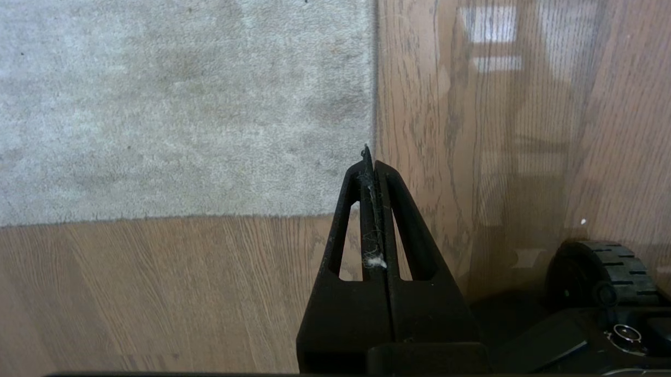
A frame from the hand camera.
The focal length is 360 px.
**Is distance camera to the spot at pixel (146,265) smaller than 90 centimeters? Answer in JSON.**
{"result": true}

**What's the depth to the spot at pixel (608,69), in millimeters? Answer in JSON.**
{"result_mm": 433}

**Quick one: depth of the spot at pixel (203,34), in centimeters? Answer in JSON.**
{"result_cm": 42.9}

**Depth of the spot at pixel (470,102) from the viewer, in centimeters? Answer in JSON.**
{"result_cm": 45.8}

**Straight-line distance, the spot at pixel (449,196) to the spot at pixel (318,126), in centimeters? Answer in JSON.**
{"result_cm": 21.3}

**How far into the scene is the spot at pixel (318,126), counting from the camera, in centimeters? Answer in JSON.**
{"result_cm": 45.7}

